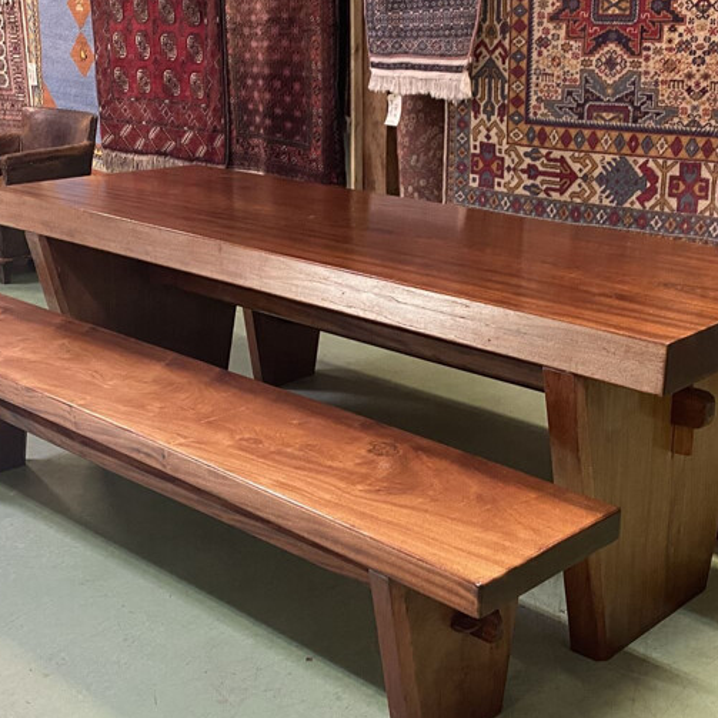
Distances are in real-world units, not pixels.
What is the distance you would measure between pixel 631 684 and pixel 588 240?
1042 mm

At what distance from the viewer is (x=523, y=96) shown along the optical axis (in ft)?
13.9

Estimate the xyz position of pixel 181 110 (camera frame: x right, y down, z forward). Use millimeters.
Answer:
(-869, -1220, 5783)

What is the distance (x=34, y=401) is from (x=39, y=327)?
1.67ft

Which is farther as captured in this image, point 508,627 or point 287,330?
point 287,330

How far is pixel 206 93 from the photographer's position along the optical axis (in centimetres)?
561

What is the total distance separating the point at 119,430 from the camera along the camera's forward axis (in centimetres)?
228

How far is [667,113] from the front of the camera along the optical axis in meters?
3.83

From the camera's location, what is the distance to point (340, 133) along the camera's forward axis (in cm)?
503

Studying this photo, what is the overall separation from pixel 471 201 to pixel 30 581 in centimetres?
254

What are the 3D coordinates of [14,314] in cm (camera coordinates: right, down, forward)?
(-90, -12, 308)

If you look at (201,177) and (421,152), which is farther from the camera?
(421,152)

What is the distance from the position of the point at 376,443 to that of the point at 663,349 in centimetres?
59

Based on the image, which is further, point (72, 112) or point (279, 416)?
point (72, 112)

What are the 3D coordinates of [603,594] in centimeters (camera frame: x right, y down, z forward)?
(46, 45, 217)

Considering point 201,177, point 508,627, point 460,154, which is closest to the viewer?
point 508,627

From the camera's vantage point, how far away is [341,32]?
4926 mm

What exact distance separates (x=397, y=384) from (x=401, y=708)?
6.48 ft

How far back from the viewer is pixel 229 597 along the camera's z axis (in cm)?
246

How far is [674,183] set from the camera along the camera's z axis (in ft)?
12.6

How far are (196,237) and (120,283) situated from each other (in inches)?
30.8

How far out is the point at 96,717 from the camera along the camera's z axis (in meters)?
2.04

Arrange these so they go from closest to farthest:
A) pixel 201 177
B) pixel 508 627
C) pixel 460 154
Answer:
pixel 508 627 → pixel 201 177 → pixel 460 154
